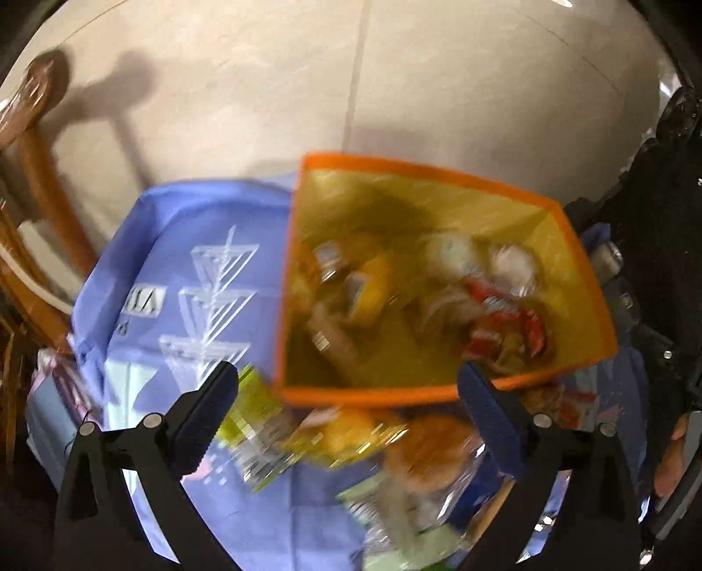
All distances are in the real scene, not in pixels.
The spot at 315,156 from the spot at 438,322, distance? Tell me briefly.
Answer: Approximately 8.0 inches.
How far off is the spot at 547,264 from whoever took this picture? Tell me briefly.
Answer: Looks like 11.8 inches.
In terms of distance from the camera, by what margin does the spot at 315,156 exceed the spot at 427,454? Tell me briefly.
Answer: Looks like 2.0 inches.
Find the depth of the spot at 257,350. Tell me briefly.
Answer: Estimated at 10.1 inches.
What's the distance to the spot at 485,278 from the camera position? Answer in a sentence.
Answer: Its depth is about 11.2 inches.
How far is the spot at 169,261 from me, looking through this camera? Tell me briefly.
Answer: 11.4 inches, roughly.
